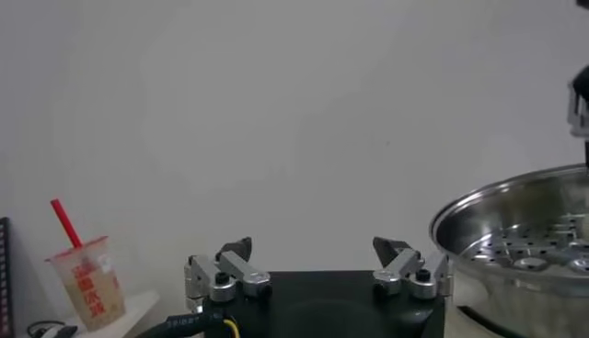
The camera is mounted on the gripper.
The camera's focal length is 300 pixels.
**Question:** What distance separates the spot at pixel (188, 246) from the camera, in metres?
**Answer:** 0.631 metres

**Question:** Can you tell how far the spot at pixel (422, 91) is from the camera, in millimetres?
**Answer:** 593 millimetres

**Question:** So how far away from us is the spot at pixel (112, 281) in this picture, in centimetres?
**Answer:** 52.2 centimetres

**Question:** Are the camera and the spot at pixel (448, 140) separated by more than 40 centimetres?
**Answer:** yep

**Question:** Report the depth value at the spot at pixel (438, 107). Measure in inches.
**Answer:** 23.5 inches

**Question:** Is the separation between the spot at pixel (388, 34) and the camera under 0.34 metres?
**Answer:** nope

